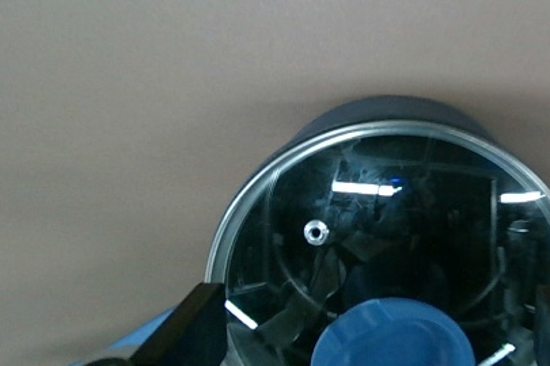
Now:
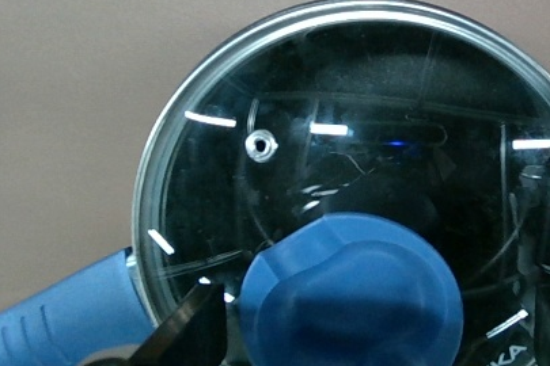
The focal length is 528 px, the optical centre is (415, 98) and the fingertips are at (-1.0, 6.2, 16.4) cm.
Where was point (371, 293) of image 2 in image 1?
[405, 352]
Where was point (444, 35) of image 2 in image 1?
[438, 139]
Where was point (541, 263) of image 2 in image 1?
[524, 304]
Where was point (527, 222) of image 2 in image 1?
[513, 270]
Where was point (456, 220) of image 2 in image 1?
[453, 263]
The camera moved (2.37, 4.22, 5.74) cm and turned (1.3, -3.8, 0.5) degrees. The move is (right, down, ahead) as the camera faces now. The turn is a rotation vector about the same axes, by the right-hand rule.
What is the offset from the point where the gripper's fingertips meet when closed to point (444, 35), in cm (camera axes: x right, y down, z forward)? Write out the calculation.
Match in image 1: (438, 139)
Lens distortion: small
Corrected for the turn = (438, 139) rotated by (-1.3, 3.8, -0.5) degrees = (474, 151)
Disparity in y = 151 - 35 = 116 px
Pixels from centre = 151 - 98 = 53 px
Depth = (focal length × move down - pixels from centre × move ahead) / disparity = (528 × 4.22 - 53 × 5.74) / 116 = (2228.16 - 304.22) / 116 = 1923.94 / 116 = 16.6 cm
Right of the camera = (x - centre x) × depth / focal length = (444 - 415) × 16.6 / 528 = 0.9 cm
Down from the camera = (y - centre y) × depth / focal length = (35 - 98) × 16.6 / 528 = -2.0 cm
Offset = (right, down, depth) - fingertips = (0.9, -2.0, 16.6) - (-1.0, 6.2, 16.4) = (1.9, -8.2, 0.2) cm
Between the fingers? no
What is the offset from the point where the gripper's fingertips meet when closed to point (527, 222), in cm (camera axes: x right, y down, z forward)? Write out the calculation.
Match in image 1: (513, 270)
Lens distortion: small
Corrected for the turn = (513, 270) rotated by (-1.3, 3.8, -0.5) degrees = (552, 285)
Disparity in y = 285 - 222 = 63 px
Pixels from centre = 285 - 98 = 187 px
Depth = (focal length × move down - pixels from centre × move ahead) / disparity = (528 × 4.22 - 187 × 5.74) / 63 = (2228.16 - 1073.38) / 63 = 1154.78 / 63 = 18.3 cm
Right of the camera = (x - centre x) × depth / focal length = (527 - 415) × 18.3 / 528 = 3.9 cm
Down from the camera = (y - centre y) × depth / focal length = (222 - 98) × 18.3 / 528 = 4.3 cm
Offset = (right, down, depth) - fingertips = (3.9, 4.3, 18.3) - (-1.0, 6.2, 16.4) = (4.9, -1.9, 1.9) cm
Between the fingers? no
